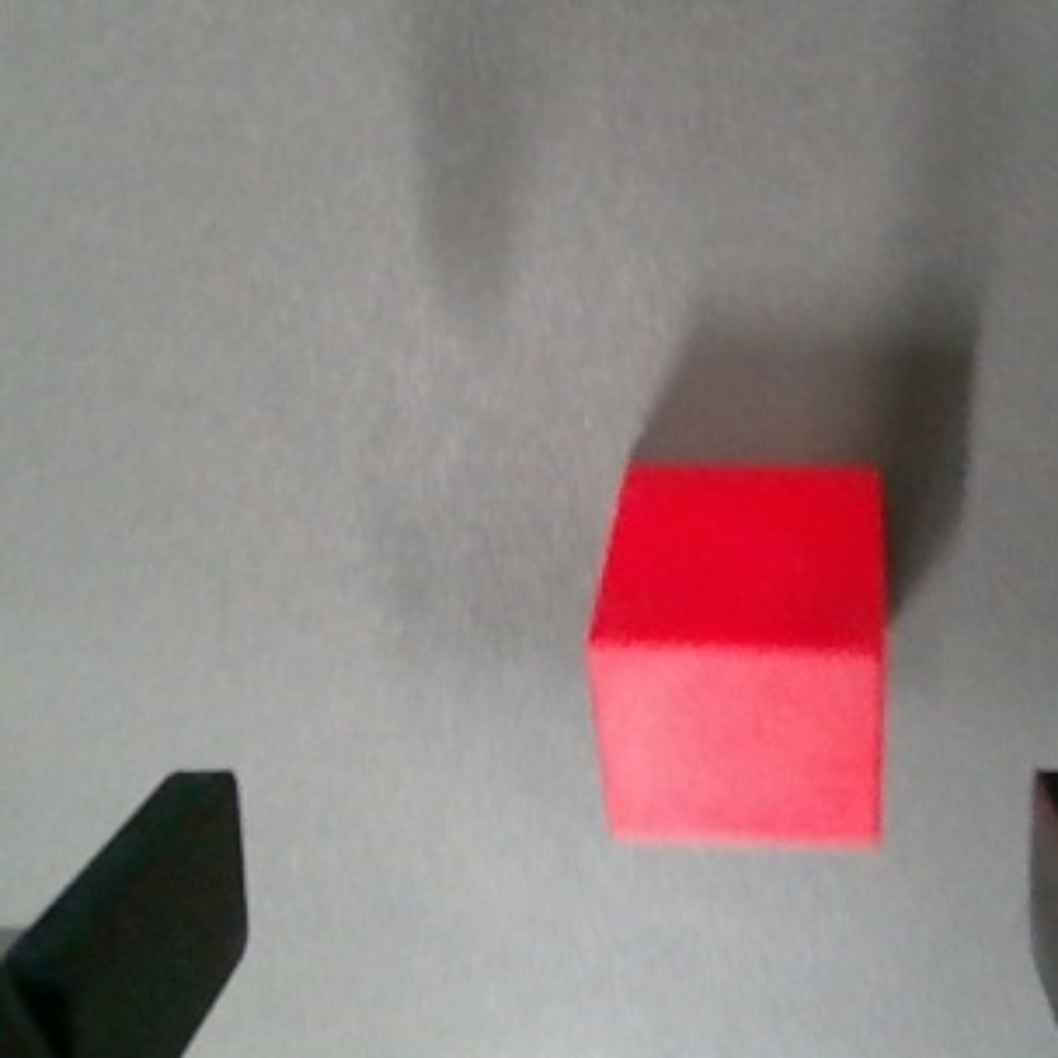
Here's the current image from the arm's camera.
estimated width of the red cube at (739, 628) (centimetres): 3.5
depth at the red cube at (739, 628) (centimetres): 16.3
